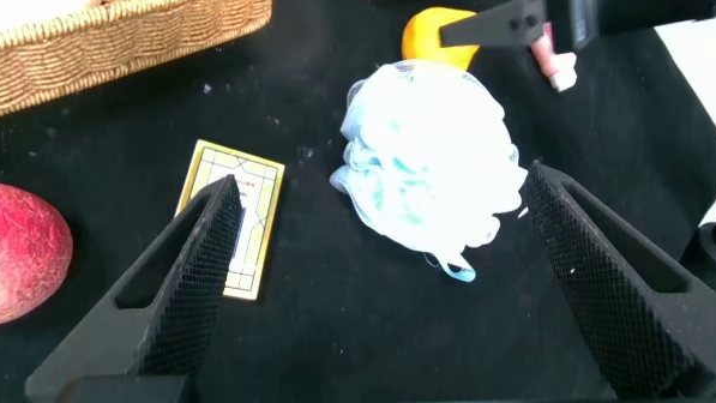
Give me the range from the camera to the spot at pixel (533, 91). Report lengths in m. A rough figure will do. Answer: 0.46 meters
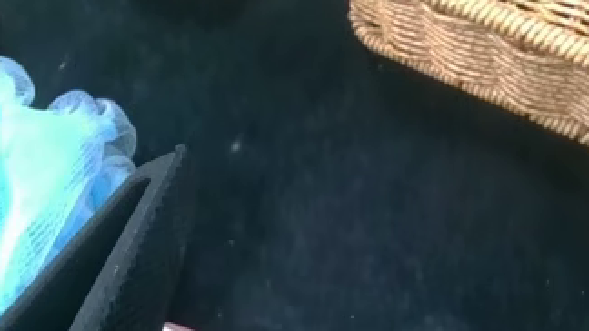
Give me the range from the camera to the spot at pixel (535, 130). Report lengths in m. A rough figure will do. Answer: 0.24 meters
